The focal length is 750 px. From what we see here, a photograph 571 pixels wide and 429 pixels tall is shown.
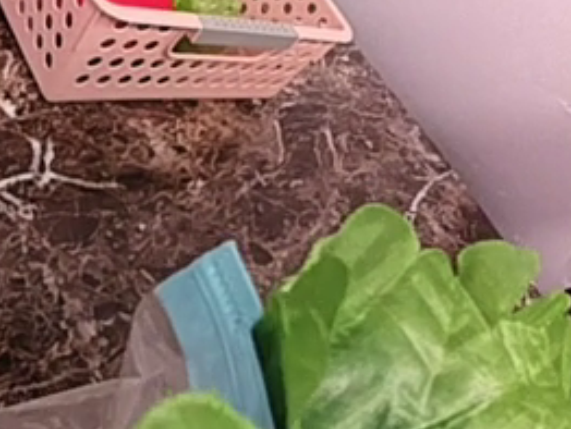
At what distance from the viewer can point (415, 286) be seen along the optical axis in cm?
12.0

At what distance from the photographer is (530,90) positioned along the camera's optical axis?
687mm

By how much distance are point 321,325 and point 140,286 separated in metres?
0.269

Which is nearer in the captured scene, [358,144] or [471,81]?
[358,144]

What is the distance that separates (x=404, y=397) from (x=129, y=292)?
273mm

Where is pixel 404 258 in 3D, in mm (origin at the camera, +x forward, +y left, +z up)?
(123, -20, -7)

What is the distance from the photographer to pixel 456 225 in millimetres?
616

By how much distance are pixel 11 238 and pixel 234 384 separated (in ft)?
0.835

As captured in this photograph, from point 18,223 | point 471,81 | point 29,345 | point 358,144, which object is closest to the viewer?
point 29,345

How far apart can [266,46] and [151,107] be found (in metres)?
0.083

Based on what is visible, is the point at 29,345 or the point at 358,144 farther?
the point at 358,144

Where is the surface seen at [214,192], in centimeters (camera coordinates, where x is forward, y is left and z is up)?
(45.2, 4.3, 1.3)

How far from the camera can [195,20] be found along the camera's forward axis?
0.392 meters

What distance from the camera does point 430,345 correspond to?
11.6 cm

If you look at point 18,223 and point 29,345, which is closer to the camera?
point 29,345

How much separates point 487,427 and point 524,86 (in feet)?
2.073

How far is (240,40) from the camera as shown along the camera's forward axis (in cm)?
42.2

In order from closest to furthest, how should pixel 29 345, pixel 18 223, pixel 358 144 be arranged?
pixel 29 345 < pixel 18 223 < pixel 358 144

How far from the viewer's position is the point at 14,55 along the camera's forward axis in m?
0.416

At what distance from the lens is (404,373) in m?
0.115

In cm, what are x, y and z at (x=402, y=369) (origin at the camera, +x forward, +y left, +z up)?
(11.5, -1.9, -2.4)

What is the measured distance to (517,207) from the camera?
72.3 cm

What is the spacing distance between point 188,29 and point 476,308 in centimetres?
30.2
